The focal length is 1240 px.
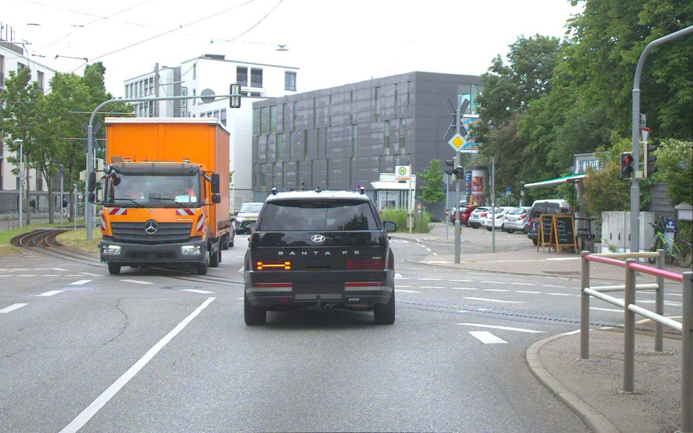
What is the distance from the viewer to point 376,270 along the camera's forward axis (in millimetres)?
14351

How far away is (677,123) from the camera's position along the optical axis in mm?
39763

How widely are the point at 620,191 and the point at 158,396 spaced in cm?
2845

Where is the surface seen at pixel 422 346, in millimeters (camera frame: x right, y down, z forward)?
(820, 1404, 13006)

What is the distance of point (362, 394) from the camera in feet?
31.5

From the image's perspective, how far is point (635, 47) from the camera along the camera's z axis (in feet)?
135

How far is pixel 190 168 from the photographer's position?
27690 mm

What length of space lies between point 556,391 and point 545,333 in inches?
203

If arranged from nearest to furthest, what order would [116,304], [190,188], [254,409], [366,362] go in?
[254,409] → [366,362] → [116,304] → [190,188]

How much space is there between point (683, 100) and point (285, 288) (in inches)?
1324

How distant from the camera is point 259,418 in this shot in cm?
864

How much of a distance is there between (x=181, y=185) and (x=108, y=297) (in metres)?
8.39

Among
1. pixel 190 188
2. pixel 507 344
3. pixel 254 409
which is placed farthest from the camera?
pixel 190 188

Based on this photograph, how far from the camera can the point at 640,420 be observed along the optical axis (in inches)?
314

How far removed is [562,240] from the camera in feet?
131

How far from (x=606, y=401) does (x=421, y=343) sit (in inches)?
185

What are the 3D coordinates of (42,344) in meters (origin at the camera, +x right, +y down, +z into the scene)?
(-3.40, 1.49, 13.95)

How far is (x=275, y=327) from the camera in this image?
15.6 meters

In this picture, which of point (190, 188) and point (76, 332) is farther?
point (190, 188)

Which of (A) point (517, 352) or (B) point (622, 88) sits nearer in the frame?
(A) point (517, 352)

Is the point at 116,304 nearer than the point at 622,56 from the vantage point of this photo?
Yes

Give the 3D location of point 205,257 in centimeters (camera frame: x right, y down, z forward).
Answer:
(-307, 99, 2746)

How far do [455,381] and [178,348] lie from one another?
13.5ft
